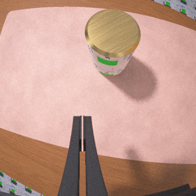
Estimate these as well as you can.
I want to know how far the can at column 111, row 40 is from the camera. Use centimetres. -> 15
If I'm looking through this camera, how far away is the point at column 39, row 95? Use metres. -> 0.28
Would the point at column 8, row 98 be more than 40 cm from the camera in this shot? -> no
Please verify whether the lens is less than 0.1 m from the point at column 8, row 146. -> no
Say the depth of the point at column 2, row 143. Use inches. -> 11
